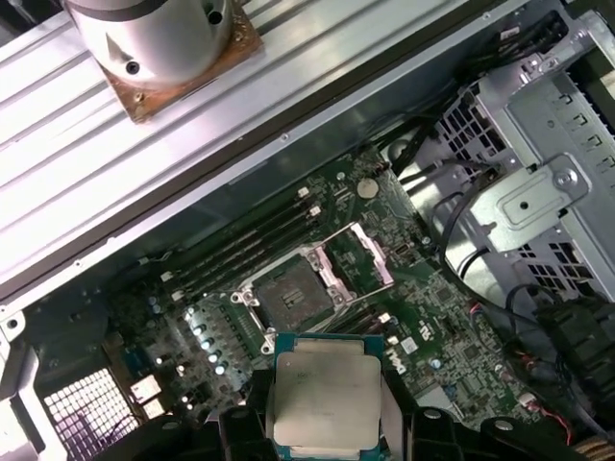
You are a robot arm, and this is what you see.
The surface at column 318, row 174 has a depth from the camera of 0.367m.
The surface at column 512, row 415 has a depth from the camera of 0.348m.
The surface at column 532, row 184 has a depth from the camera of 0.280m.
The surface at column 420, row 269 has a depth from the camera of 0.359m.
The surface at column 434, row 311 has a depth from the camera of 0.355m.
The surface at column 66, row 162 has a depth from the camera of 0.394m.
